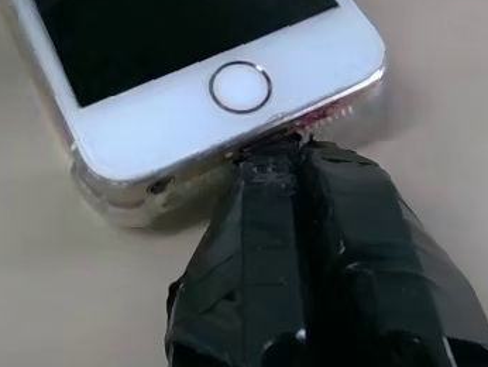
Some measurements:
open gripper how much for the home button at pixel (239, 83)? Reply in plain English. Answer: Best guess: 1 cm.
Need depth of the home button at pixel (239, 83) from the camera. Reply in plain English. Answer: Its depth is about 10 cm.
